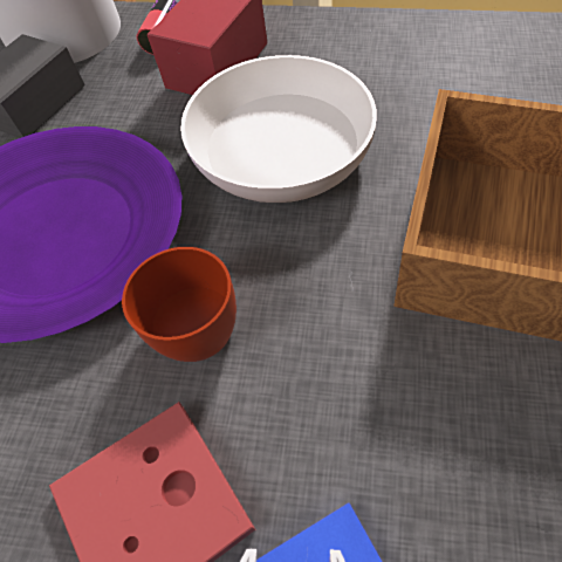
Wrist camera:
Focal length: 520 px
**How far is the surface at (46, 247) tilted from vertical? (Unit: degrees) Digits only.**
90

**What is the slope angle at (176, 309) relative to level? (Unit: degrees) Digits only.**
0

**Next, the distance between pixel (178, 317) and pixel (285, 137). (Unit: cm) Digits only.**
13.5

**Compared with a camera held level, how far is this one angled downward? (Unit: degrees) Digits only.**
57

